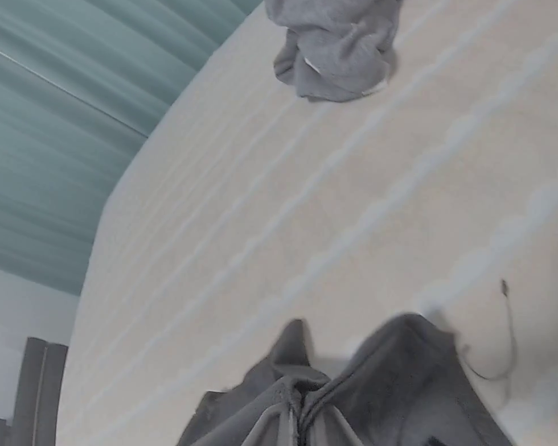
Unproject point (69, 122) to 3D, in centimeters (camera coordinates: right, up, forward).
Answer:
(-109.1, 54.6, 133.2)

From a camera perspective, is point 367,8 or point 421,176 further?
point 367,8

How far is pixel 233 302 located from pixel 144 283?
0.27 metres

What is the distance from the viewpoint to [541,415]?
85mm

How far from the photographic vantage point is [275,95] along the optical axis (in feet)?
1.37

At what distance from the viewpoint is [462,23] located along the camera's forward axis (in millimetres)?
220

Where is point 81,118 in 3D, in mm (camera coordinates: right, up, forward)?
(-1018, 556, 1342)

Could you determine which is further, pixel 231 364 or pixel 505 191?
pixel 231 364

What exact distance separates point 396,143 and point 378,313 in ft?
0.43

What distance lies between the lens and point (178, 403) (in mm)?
270

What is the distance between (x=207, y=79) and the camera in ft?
2.84

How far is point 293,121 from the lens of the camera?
1.122ft

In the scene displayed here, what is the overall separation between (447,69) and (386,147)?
0.09 metres

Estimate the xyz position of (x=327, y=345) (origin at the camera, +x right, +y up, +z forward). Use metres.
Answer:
(0.032, -0.081, 0.182)

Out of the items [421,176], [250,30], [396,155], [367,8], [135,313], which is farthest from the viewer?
[250,30]

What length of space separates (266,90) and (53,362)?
7.891ft

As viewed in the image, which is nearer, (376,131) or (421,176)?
(421,176)

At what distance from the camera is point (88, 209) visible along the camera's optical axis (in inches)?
67.28

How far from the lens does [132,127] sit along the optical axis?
1.45 m

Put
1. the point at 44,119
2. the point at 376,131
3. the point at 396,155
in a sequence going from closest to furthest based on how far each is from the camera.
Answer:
the point at 396,155, the point at 376,131, the point at 44,119

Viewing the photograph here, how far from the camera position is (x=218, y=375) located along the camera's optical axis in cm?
24.4

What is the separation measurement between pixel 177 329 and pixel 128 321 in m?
0.19

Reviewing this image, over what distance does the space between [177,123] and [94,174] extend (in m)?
1.04
